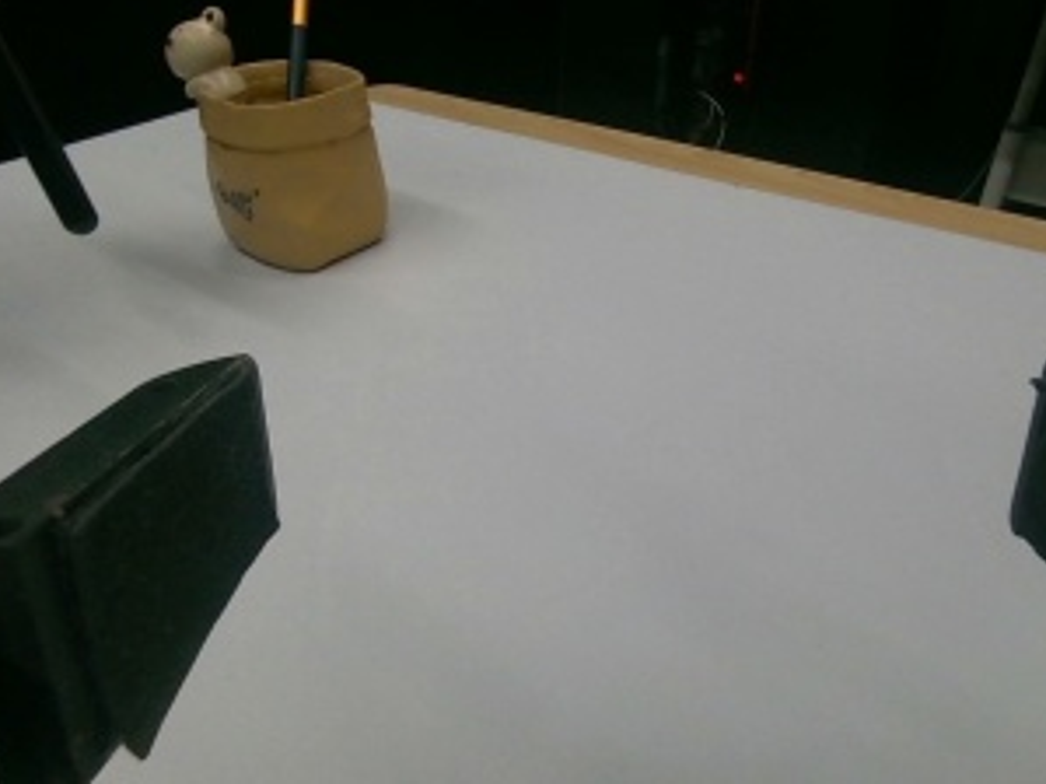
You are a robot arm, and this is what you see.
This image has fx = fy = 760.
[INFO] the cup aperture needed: 8 cm
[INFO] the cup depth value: 32 cm
